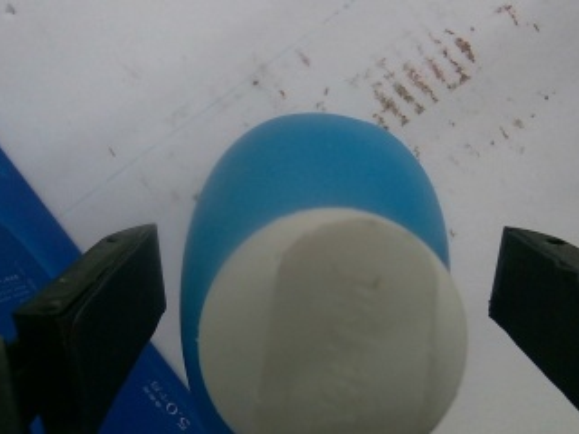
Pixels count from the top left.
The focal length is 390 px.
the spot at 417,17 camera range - 0.230 m
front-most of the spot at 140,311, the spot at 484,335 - the spot at 140,311
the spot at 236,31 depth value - 0.229 m
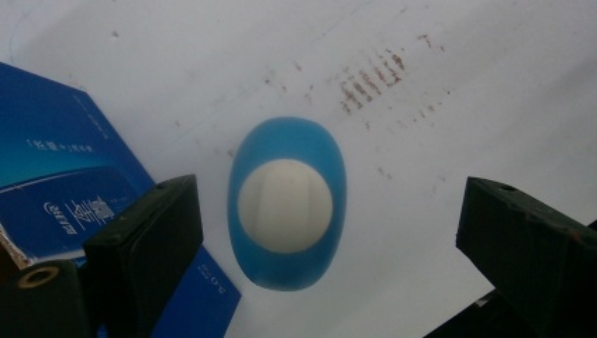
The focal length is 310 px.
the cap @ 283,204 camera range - 0.099 m
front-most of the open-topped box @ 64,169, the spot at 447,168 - the open-topped box @ 64,169
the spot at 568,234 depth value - 0.061 m
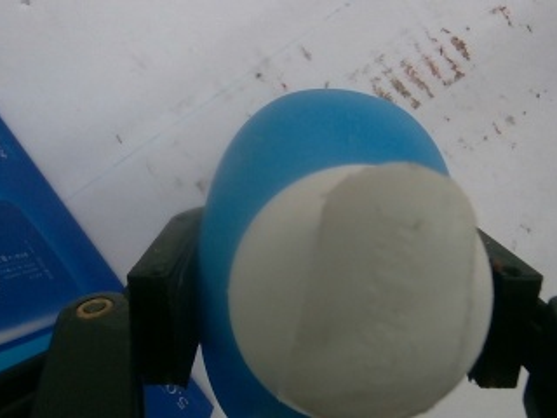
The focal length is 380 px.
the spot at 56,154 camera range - 0.233 m
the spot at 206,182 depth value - 0.234 m
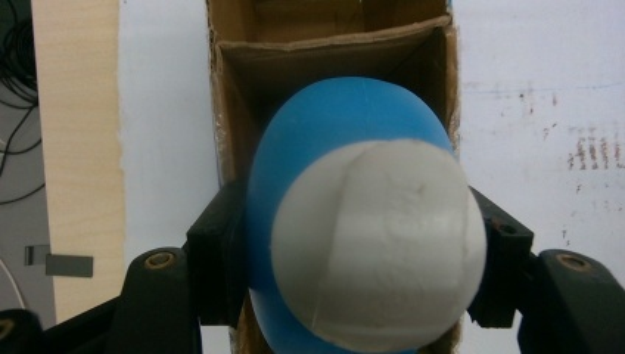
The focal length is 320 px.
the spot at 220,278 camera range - 0.071 m
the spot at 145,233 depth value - 0.301 m
